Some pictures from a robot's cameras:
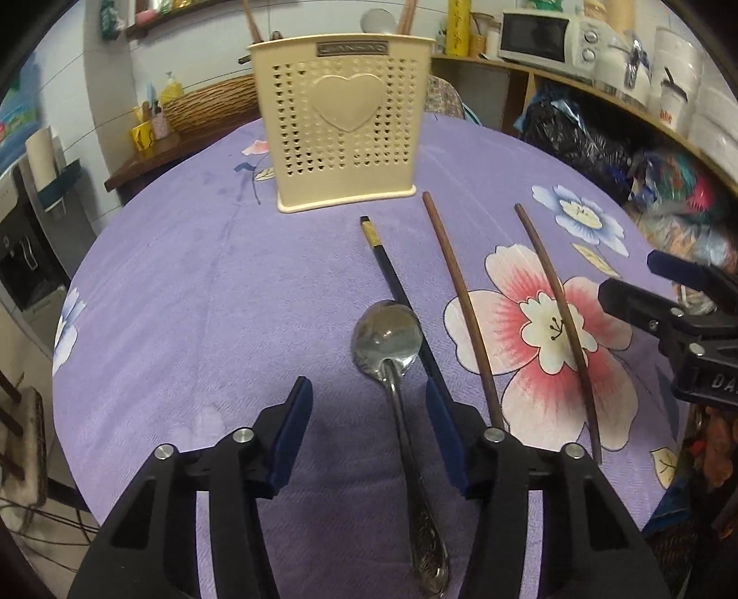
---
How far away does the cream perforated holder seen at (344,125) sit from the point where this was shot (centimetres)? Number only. 18.6
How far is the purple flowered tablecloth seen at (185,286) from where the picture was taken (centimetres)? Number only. 17.7
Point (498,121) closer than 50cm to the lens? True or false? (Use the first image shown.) False.
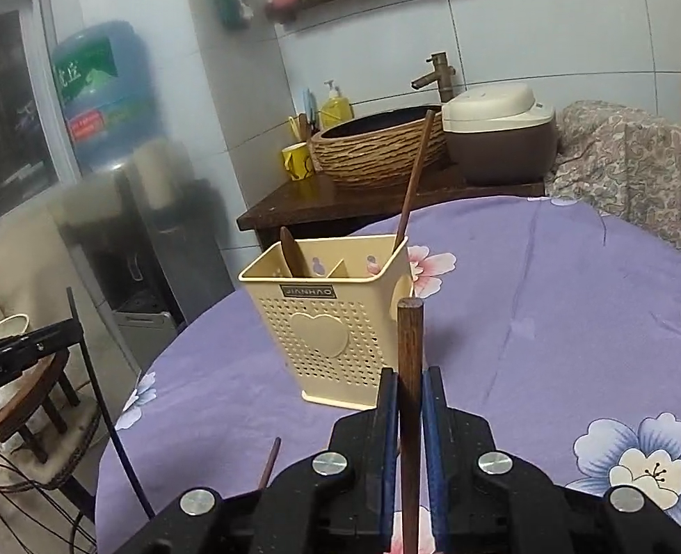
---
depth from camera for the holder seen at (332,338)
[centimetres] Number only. 36.0
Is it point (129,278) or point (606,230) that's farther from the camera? point (129,278)
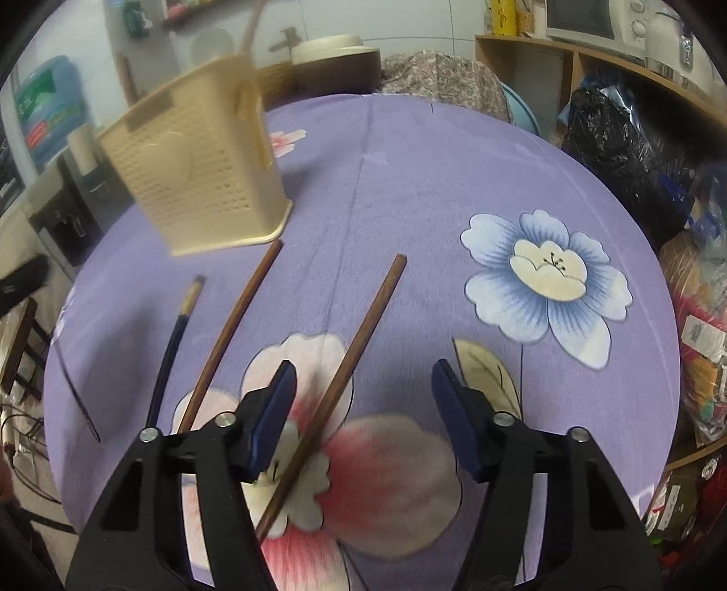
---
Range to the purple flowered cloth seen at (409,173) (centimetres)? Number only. 26.0
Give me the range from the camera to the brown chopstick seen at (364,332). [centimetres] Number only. 15.6
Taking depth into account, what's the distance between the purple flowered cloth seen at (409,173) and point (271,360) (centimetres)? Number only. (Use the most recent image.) 21.6
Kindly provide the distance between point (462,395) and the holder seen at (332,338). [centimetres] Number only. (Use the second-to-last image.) 13.4
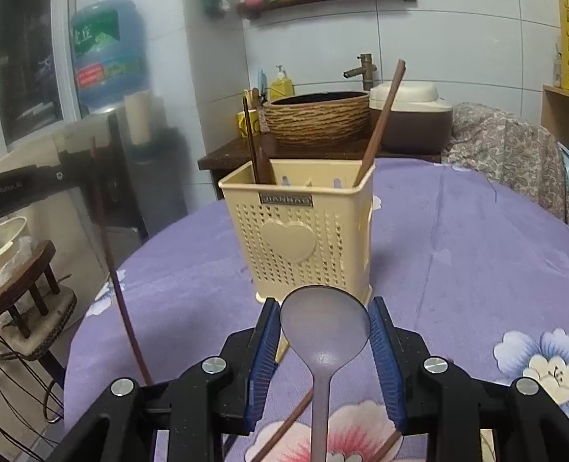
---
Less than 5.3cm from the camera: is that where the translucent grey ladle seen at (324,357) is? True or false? False.
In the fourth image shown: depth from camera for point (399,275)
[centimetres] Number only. 36.5
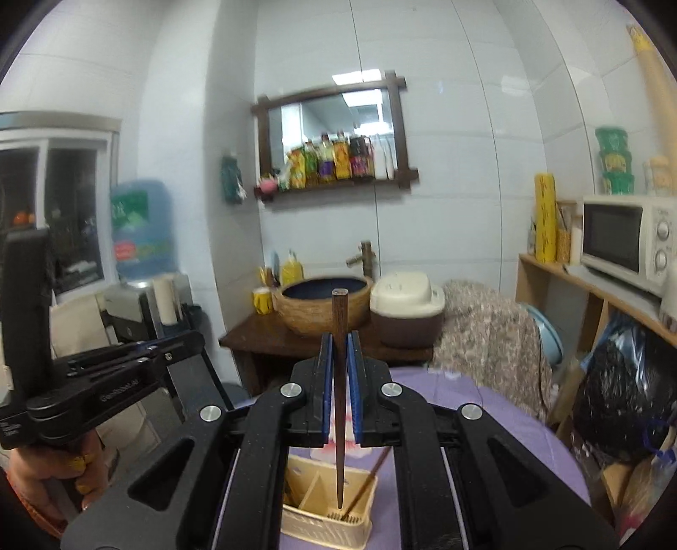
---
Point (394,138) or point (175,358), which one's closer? point (175,358)
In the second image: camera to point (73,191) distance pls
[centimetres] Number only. 104.5
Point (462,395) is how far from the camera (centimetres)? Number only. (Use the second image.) 37.8
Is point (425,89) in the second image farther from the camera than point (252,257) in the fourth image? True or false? True.
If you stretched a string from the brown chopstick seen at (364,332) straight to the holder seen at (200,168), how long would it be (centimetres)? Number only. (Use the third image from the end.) 16.5
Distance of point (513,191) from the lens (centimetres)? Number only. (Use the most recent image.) 96.6
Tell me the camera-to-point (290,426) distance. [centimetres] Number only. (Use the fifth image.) 6.6
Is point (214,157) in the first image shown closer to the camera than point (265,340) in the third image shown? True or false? False.
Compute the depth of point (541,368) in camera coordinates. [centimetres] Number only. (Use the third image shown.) 12.6
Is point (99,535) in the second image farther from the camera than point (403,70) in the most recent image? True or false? False.
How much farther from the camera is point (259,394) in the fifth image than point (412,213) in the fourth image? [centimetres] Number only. 47.8
